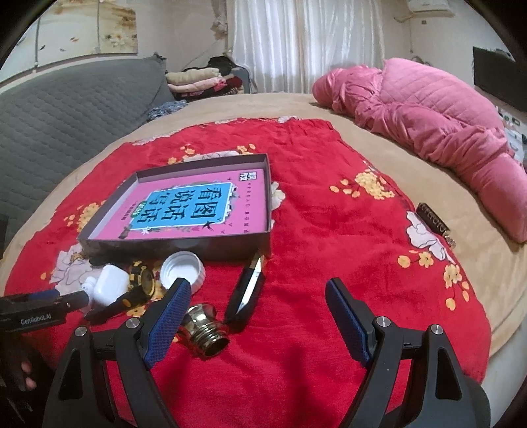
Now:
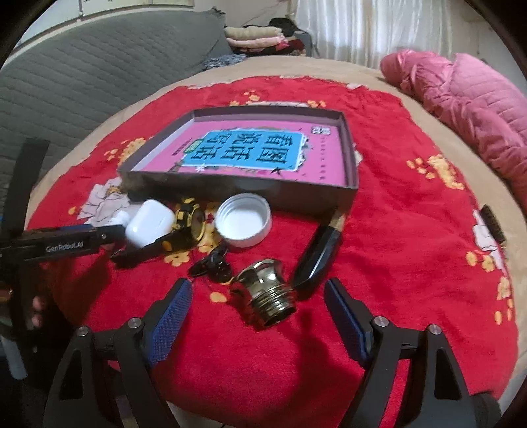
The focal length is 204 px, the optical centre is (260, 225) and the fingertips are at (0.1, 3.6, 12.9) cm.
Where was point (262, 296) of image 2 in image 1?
[197, 332]
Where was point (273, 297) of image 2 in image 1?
[205, 331]
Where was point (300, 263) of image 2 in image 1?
[230, 303]
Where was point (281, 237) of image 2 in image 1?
[215, 283]
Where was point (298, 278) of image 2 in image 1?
[229, 315]
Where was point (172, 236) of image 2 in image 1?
[129, 294]
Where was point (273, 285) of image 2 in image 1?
[205, 323]
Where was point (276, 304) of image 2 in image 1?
[209, 337]
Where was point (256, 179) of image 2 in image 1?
[188, 239]
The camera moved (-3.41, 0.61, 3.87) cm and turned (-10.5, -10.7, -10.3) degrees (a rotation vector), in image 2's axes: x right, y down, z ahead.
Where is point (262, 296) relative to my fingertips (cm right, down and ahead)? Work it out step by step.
Match in image 1: (197, 332)
Lens distortion: too large to triangulate
Depth ≈ 11.8 cm
Right of the camera ≈ 0.2 cm
Down from the camera ≈ 4.3 cm
Offset = (right, down, depth) - fingertips = (0.2, 4.3, 11.8) - (0.1, 3.6, 12.9) = (0.1, 0.7, -1.1) cm
Would the fingertips close on that exact spot? yes
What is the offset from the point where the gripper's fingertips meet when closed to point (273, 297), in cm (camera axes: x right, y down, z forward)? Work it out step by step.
Match in image 1: (205, 331)
Lens distortion: too large to triangulate
Depth ≈ 11.7 cm
Right of the camera ≈ 0.8 cm
Down from the camera ≈ 4.3 cm
Offset = (right, down, depth) - fingertips = (0.8, 4.3, 11.7) - (0.1, 3.6, 12.9) = (0.7, 0.7, -1.2) cm
Would the fingertips close on that exact spot? yes
